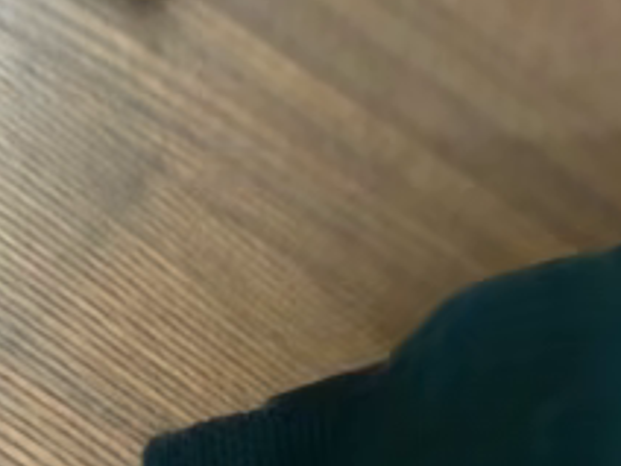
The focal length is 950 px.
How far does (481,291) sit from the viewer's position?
0.214 m

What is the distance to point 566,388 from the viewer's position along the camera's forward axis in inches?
8.42

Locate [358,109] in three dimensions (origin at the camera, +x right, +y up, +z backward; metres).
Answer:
(0.010, 0.026, -0.211)

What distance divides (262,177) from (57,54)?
0.049 meters

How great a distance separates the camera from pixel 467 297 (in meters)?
0.214

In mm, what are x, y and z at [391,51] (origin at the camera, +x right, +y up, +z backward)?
(16, 38, -213)

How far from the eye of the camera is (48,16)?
0.638ft

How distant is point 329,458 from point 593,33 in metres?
0.112

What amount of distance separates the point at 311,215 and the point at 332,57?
34 millimetres

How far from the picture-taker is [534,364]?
212 millimetres

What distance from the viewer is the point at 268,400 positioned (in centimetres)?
20.4

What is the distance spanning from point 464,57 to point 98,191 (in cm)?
8.5

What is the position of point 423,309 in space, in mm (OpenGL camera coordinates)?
(24, -17, -214)

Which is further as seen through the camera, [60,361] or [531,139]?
[531,139]

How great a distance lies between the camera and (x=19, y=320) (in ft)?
0.629

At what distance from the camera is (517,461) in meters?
0.209

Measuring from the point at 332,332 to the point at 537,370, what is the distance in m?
0.046

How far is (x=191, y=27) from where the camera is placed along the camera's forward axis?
0.663 feet

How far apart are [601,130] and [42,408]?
0.453 feet
